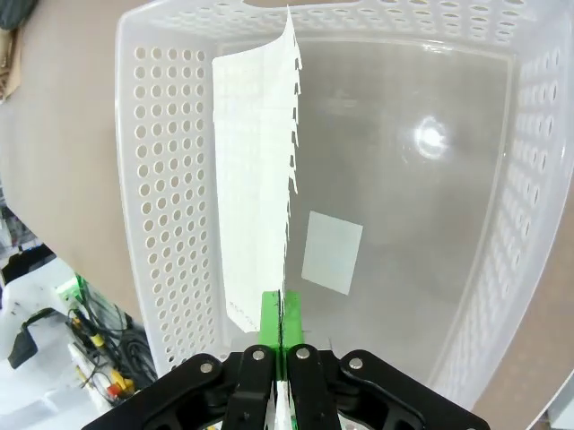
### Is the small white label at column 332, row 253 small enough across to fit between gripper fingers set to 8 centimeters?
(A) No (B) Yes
(B) Yes

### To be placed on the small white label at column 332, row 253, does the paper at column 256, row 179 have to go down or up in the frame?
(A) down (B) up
(A) down

